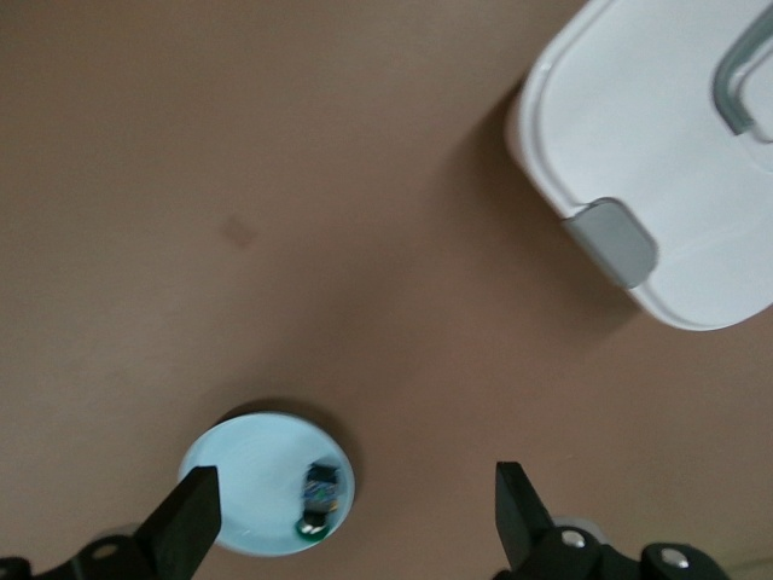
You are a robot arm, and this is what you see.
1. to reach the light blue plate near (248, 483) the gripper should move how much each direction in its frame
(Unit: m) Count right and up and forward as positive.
(-0.150, -0.181, 0.346)
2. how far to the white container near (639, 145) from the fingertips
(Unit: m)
0.255
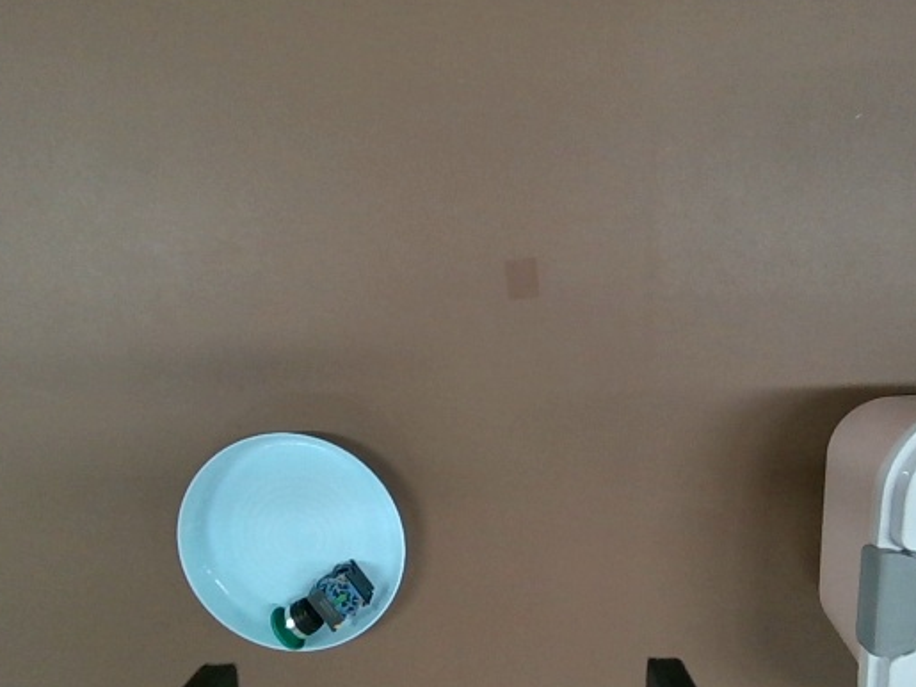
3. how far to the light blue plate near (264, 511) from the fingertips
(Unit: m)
0.437
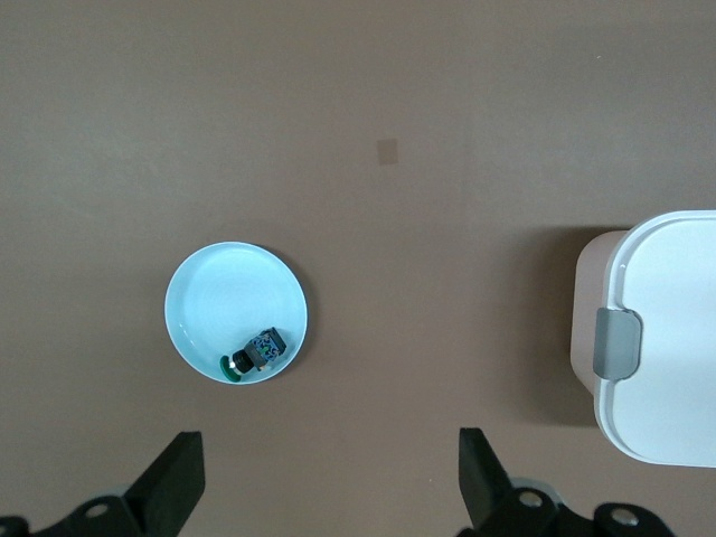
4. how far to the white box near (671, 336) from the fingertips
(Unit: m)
0.358
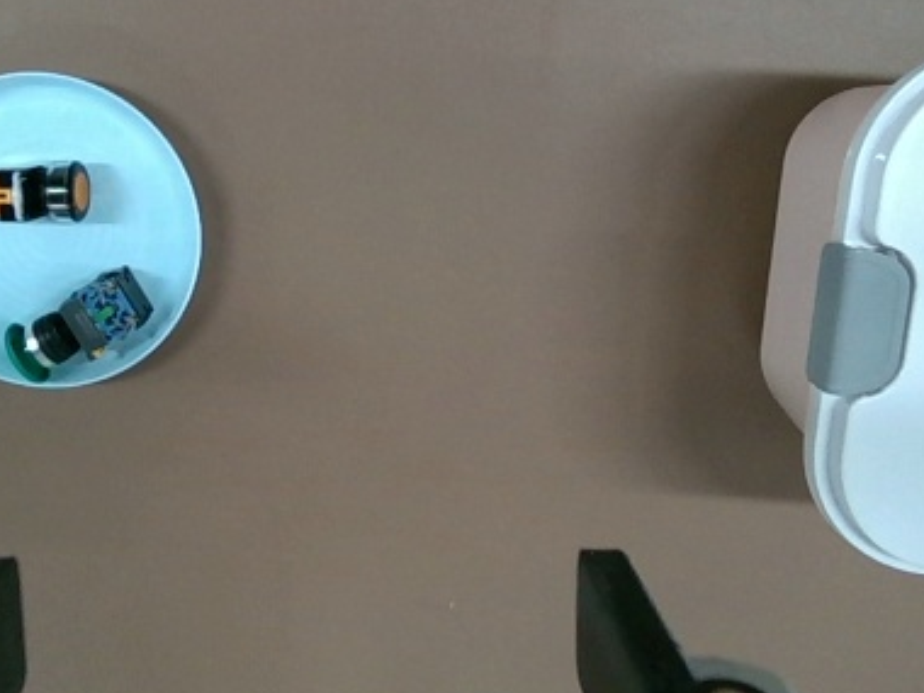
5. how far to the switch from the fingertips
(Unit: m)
0.402
